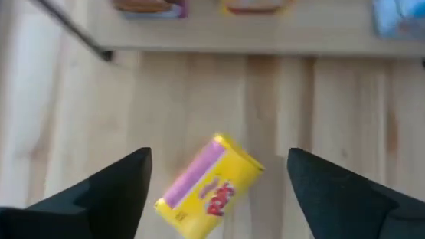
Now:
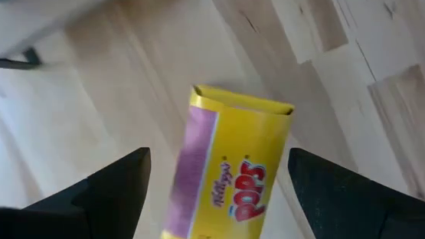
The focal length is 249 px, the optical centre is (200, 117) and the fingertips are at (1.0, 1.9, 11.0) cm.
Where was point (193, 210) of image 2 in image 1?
[185, 194]
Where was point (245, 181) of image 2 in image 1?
[221, 192]
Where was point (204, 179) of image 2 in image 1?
[201, 180]
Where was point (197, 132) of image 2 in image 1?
[210, 154]
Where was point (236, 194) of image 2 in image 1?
[213, 197]
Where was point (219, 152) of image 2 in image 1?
[217, 170]
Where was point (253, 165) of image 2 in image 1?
[230, 186]
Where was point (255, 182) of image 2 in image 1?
[226, 196]
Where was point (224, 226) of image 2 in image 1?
[197, 212]
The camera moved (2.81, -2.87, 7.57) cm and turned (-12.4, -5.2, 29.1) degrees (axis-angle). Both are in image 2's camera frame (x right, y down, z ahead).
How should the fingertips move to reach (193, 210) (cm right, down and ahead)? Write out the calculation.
Same point in image 1: (185, 194)
Lens distortion: small
With the camera's turn undone = (185, 194) rotated by (12.4, 5.2, -29.1) degrees = (232, 132)
Disparity in y = 132 - 210 = -78 px
Pixels from centre = 132 - 117 = 15 px
Depth = (focal length * move down - pixels from centre * move ahead) / disparity = (249 * (-2.87) - 15 * 7.57) / (-78) = (-714.63 - 113.55) / (-78) = -828.18 / (-78) = 10.6 cm
Right of the camera = (x - centre x) * depth / focal length = (193 - 200) * 10.6 / 249 = -0.3 cm
Down from the camera = (y - centre y) * depth / focal length = (210 - 117) * 10.6 / 249 = 4.0 cm
Offset = (right, down, depth) - fingertips = (-0.3, 4.0, 10.6) - (1.0, 1.9, 11.0) = (-1.3, 2.1, -0.4) cm
Would the fingertips close on that exact spot? no
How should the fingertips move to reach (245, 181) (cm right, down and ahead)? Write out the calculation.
Same point in image 1: (221, 192)
Lens distortion: small
With the camera's turn undone = (221, 192) rotated by (12.4, 5.2, -29.1) degrees = (262, 114)
Disparity in y = 114 - 181 = -67 px
Pixels from centre = 114 - 117 = -3 px
Depth = (focal length * move down - pixels from centre * move ahead) / disparity = (249 * (-2.87) - (-3) * 7.57) / (-67) = (-714.63 - (-22.71)) / (-67) = -691.92 / (-67) = 10.3 cm
Right of the camera = (x - centre x) * depth / focal length = (245 - 200) * 10.3 / 249 = 1.9 cm
Down from the camera = (y - centre y) * depth / focal length = (181 - 117) * 10.3 / 249 = 2.6 cm
Offset = (right, down, depth) - fingertips = (1.9, 2.6, 10.3) - (1.0, 1.9, 11.0) = (0.9, 0.7, -0.7) cm
Would the fingertips close on that exact spot? yes
